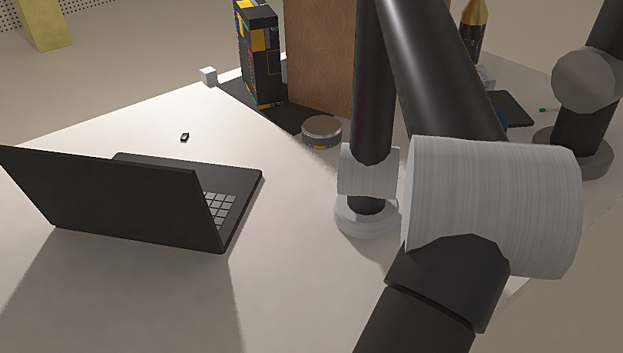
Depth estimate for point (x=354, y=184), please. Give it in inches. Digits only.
27.8

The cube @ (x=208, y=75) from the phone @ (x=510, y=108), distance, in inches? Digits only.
28.4

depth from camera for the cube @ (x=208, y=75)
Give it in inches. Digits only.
46.2

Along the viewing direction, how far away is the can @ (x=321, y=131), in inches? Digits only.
37.2

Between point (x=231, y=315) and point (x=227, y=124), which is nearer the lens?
point (x=231, y=315)

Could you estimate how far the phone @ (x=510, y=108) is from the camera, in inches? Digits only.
41.3

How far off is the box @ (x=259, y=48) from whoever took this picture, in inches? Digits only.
39.1

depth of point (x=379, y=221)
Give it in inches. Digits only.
29.3

